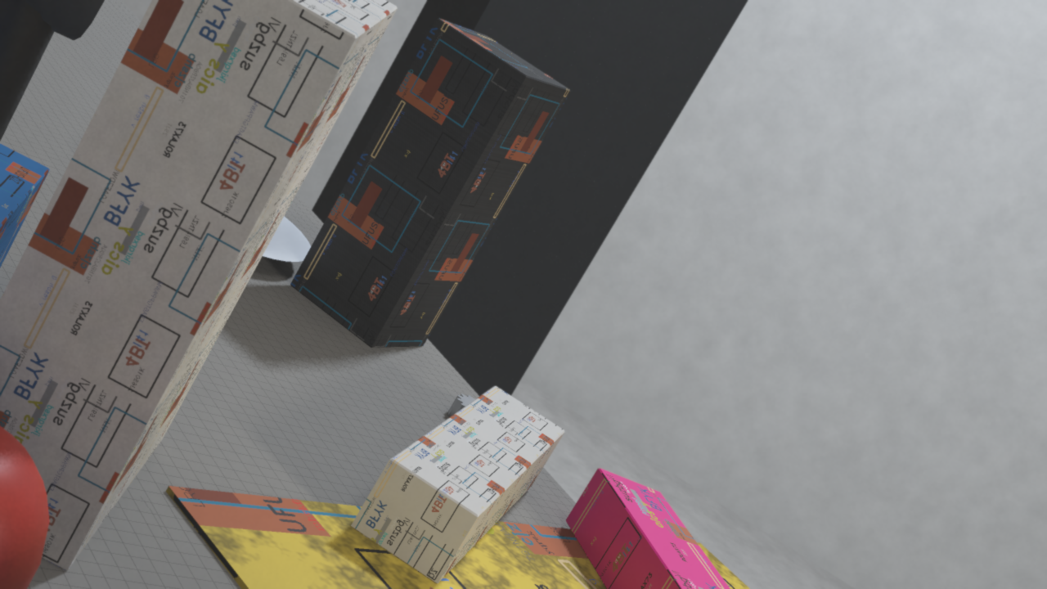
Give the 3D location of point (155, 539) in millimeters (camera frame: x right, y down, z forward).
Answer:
(-148, 98, 647)

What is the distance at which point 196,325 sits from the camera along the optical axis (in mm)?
566

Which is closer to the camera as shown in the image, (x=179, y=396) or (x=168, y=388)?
(x=168, y=388)

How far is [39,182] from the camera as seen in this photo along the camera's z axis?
29.11 inches

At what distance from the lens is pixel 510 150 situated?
3.302 feet

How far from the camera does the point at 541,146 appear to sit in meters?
2.20

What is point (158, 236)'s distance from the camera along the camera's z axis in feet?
1.83

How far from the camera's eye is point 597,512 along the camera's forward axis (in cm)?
88.2

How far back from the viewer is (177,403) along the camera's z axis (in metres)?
0.70

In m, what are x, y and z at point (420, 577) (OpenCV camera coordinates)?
(-0.047, 0.130, 0.739)

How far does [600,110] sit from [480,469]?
1.48 metres

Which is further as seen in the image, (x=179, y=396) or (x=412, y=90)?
(x=412, y=90)

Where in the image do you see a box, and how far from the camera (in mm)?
(429,186), 994 mm

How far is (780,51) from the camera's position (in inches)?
128.65

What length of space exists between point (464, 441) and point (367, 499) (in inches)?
3.27

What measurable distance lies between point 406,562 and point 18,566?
0.28 m

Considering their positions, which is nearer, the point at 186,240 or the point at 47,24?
the point at 186,240

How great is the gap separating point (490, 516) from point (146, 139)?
31.3 centimetres
